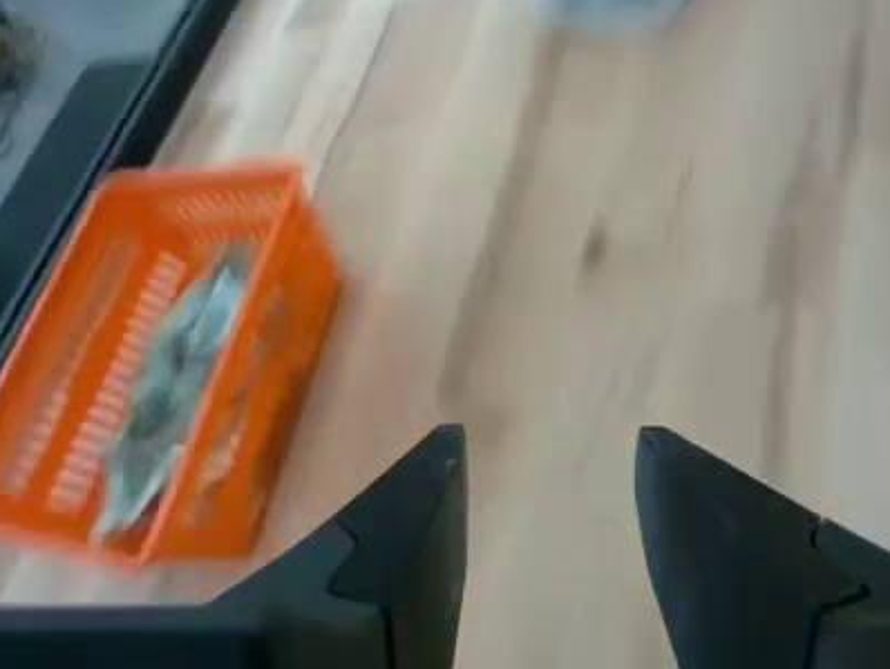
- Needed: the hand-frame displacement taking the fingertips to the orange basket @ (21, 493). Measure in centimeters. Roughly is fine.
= 19 left, 10 down and 14 forward
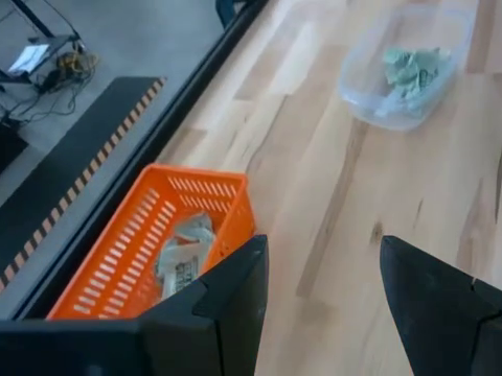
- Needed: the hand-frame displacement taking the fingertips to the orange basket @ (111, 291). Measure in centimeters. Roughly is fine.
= 17 left, 12 down and 14 forward
